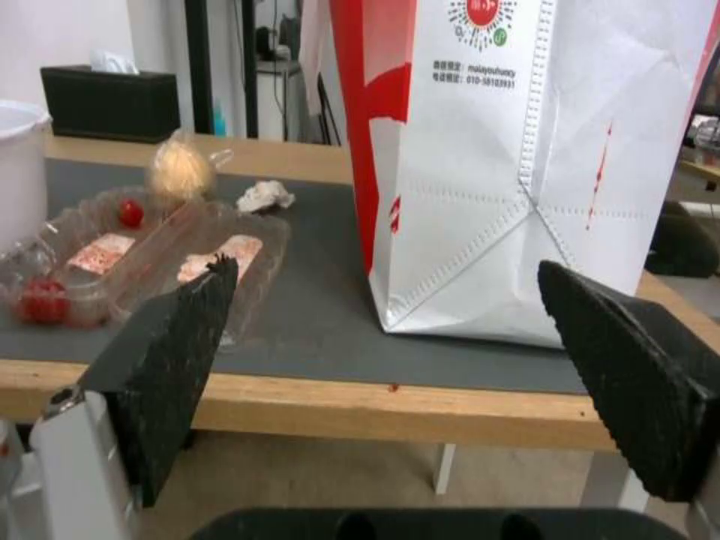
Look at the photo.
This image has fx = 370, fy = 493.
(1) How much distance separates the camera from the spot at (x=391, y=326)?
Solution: It's 31 centimetres away.
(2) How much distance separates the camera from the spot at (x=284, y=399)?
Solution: It's 26 centimetres away.
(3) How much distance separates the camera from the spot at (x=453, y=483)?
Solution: It's 115 centimetres away.
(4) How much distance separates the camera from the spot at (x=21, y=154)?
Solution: It's 34 centimetres away.
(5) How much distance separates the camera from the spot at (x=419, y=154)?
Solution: It's 27 centimetres away.
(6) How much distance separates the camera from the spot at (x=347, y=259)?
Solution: It's 42 centimetres away.
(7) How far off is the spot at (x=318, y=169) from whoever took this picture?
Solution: Estimated at 68 centimetres.
